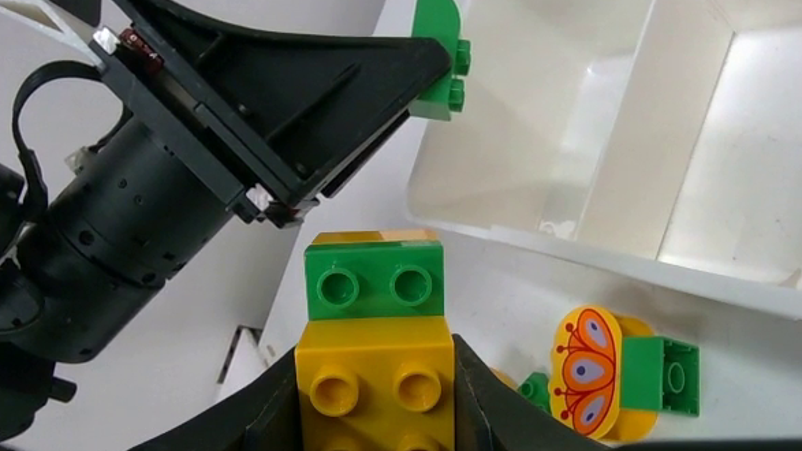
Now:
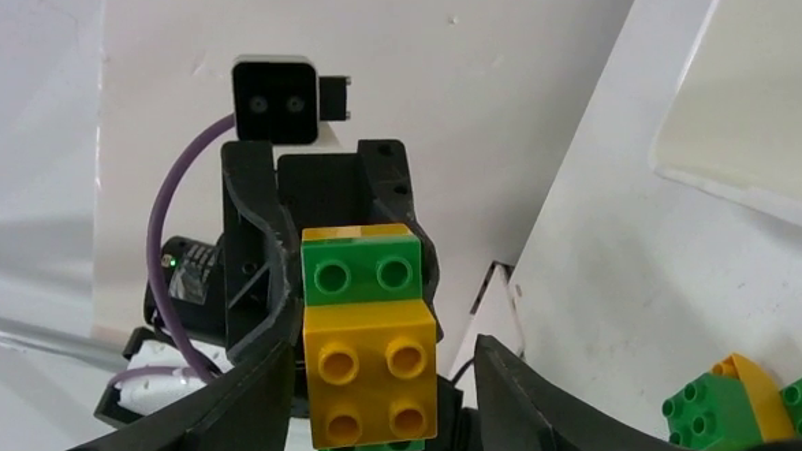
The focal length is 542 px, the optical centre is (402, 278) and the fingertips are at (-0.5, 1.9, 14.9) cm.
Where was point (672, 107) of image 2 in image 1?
[421, 149]
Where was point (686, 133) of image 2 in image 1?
[436, 177]
